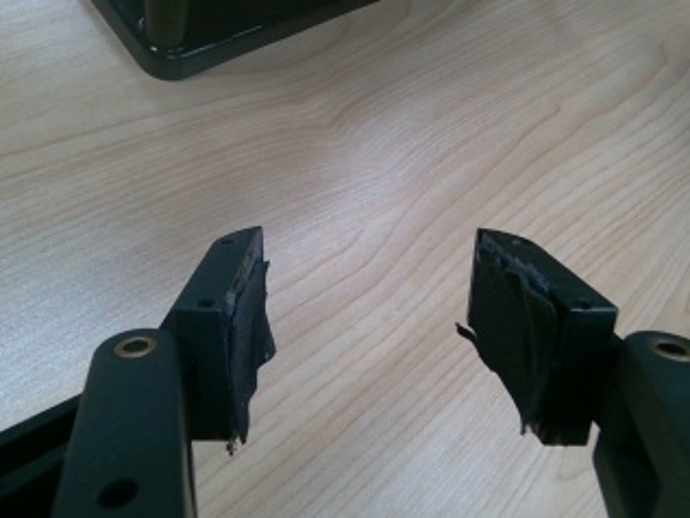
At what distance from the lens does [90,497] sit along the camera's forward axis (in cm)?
4.5

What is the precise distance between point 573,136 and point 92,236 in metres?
0.250

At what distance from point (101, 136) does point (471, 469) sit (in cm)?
18.8

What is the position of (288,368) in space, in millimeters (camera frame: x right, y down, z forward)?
(-21, 39, 169)

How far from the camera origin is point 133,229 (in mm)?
164

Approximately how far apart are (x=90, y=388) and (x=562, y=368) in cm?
6.9

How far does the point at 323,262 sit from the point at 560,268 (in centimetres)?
11.2

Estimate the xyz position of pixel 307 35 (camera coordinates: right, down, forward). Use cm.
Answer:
(-1.8, -10.6, 22.2)

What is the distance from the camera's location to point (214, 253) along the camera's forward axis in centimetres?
9.3

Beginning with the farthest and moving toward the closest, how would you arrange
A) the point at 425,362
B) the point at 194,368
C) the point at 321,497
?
1. the point at 425,362
2. the point at 321,497
3. the point at 194,368

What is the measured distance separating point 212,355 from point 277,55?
175 millimetres

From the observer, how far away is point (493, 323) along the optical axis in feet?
0.315

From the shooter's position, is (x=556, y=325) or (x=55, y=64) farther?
(x=55, y=64)

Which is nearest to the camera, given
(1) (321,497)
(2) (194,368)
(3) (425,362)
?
(2) (194,368)

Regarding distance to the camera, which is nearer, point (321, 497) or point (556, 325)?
point (556, 325)

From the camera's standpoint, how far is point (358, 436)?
0.171m

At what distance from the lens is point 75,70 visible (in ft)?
0.570

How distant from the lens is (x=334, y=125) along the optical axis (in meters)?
0.211

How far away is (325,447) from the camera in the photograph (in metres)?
0.165

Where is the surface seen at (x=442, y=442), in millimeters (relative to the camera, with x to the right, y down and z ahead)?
(37, 70, 182)

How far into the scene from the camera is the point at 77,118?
16.9 cm

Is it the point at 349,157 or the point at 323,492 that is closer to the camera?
the point at 323,492

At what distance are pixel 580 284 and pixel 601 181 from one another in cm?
21.9
